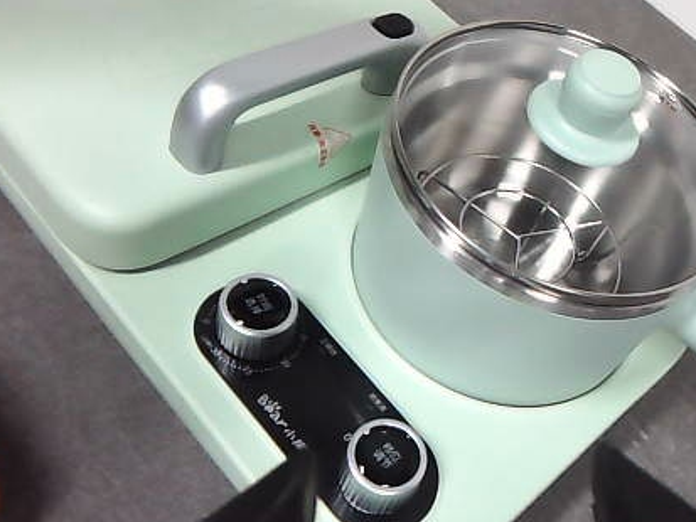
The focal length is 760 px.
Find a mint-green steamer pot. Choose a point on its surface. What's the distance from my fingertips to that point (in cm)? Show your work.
Where the fingertips would meet: pixel (459, 472), depth ≈ 12.3 cm
Mint-green steamer pot: pixel (550, 213), depth ≈ 38.2 cm
Forward = object depth - fingertip depth = 38.2 - 12.3 = 25.9 cm
Right of the fingertips ≈ 4.8 cm
Down from the fingertips ≈ -6.9 cm
Total distance = sqrt(forward^2 + right^2 + down^2) = sqrt(25.9^2 + 4.8^2 + (-6.9)^2) = 27.2 cm
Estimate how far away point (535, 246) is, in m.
0.377
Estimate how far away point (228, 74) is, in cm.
31.8
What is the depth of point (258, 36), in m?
0.397
